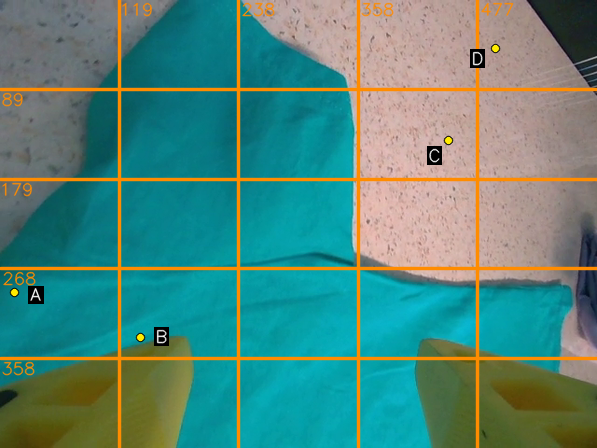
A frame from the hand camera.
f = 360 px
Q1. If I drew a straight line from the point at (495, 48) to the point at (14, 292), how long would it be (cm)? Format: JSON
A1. {"estimate_cm": 42.8}

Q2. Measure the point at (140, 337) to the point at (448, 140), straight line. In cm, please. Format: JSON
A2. {"estimate_cm": 27.2}

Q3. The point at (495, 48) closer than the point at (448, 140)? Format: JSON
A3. {"estimate": false}

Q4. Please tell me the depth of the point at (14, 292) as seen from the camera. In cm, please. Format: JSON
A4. {"estimate_cm": 12.0}

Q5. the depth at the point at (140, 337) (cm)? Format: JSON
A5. {"estimate_cm": 14.8}

